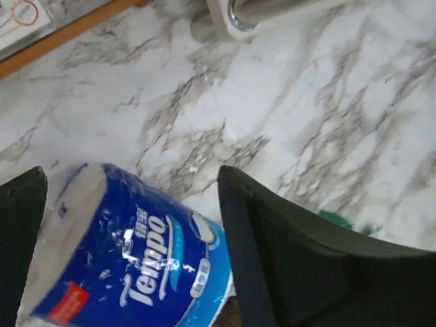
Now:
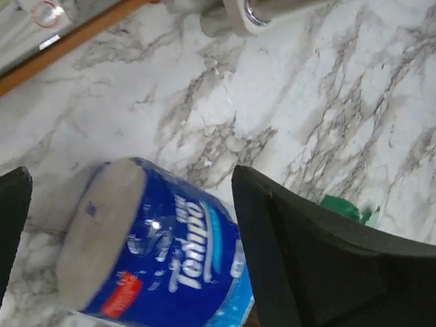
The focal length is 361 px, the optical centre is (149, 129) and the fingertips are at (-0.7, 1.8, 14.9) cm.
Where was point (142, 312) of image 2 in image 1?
[90, 322]
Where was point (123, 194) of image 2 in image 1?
[84, 202]
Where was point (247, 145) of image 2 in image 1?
[236, 153]
